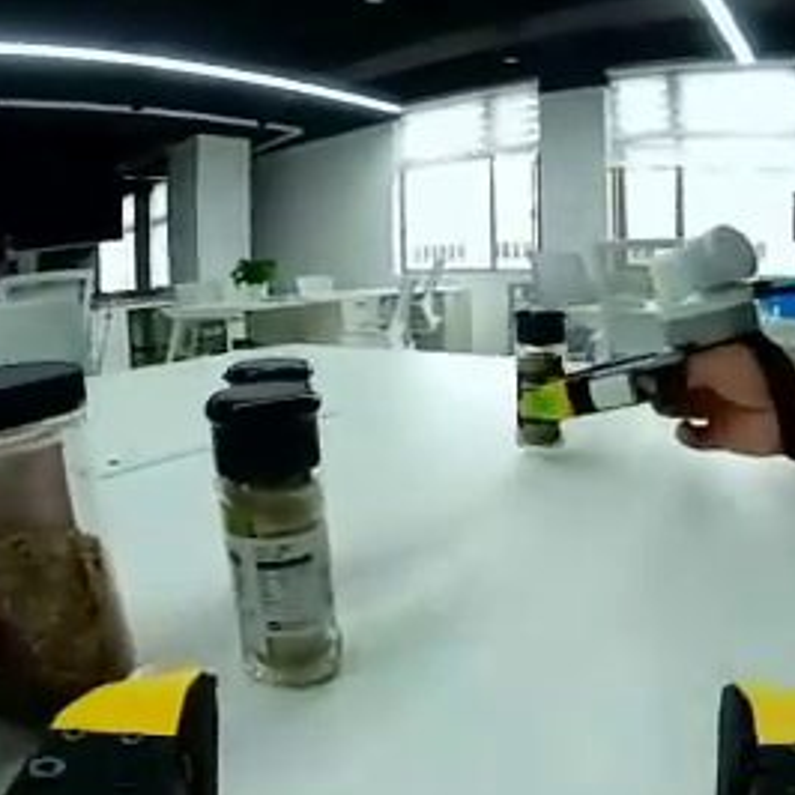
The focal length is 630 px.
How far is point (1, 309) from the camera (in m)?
0.91
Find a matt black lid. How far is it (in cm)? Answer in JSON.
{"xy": [270, 419], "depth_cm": 19.5}
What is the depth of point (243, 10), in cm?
313.7
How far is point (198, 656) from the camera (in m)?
0.23
